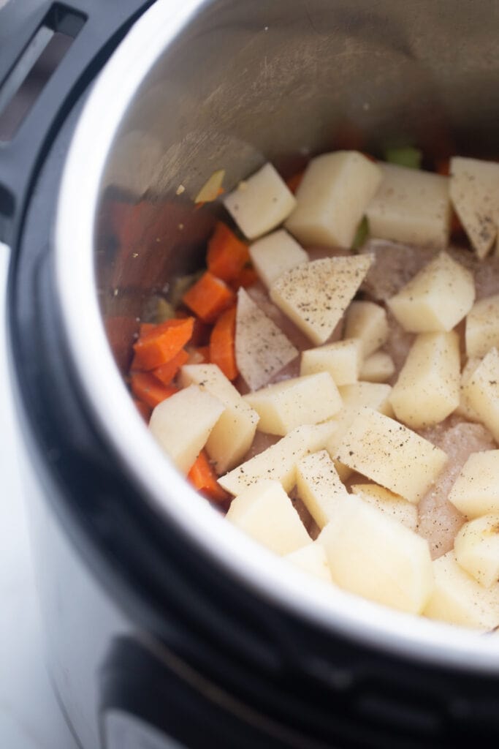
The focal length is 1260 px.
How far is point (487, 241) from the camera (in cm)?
45.1
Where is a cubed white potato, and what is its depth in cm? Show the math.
Position in the image: (278, 458)
Opposite edges: (226, 490), (335, 426)
Size in the image = √((335 - 226)² + (490 - 426)²) = 126 px
Physical size ≈ 3.9 cm
Distance = focal length × physical size / size in the image = 1260 × 3.9 / 126 = 39.0 cm
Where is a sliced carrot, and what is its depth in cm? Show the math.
Position in the image: (224, 344)
Opposite edges: (224, 311), (225, 376)
Size in the image = √((225 - 224)² + (376 - 311)²) = 65 px
Physical size ≈ 2.2 cm
Distance = focal length × physical size / size in the image = 1260 × 2.2 / 65 = 42.6 cm
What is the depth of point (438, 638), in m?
0.279
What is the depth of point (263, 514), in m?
0.357
